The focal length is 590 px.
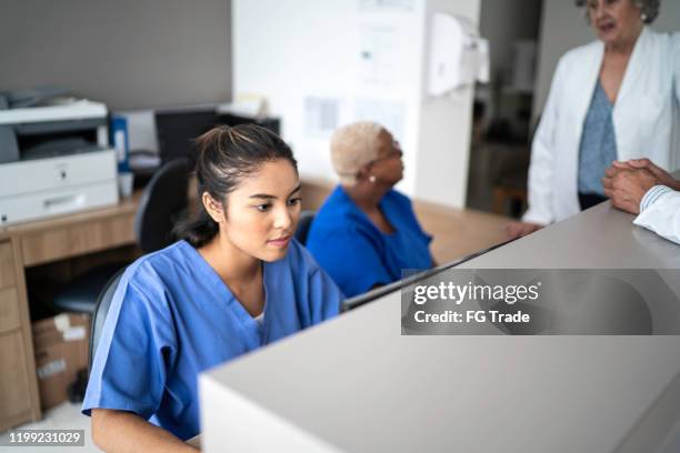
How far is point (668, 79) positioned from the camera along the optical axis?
1.75 meters

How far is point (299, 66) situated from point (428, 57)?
2.58ft

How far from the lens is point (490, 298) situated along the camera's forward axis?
2.32 ft

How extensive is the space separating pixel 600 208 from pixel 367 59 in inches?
77.9

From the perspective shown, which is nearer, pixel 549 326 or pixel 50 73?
pixel 549 326

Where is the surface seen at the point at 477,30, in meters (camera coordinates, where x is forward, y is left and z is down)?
(2.69, -0.62, -0.89)

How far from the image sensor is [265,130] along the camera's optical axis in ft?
4.08

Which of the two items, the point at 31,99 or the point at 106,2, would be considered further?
the point at 106,2

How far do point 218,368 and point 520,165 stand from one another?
160 inches

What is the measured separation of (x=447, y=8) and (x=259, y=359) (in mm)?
2487

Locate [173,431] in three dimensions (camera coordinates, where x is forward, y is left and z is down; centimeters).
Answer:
(116, 32, 40)

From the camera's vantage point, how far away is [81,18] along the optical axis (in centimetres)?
285

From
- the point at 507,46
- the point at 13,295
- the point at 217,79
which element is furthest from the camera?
the point at 507,46

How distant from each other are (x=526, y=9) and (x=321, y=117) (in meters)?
3.16

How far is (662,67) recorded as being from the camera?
1755mm

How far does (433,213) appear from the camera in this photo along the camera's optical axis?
2.73 metres

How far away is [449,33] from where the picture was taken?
8.54ft

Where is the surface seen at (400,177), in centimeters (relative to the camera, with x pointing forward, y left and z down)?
(188, -19, -16)

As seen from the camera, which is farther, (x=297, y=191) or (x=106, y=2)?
(x=106, y=2)

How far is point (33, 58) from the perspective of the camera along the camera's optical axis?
272cm

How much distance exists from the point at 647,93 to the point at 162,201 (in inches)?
70.6

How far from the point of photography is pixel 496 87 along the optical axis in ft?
17.4

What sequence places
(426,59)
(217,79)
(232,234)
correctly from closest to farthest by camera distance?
1. (232,234)
2. (426,59)
3. (217,79)
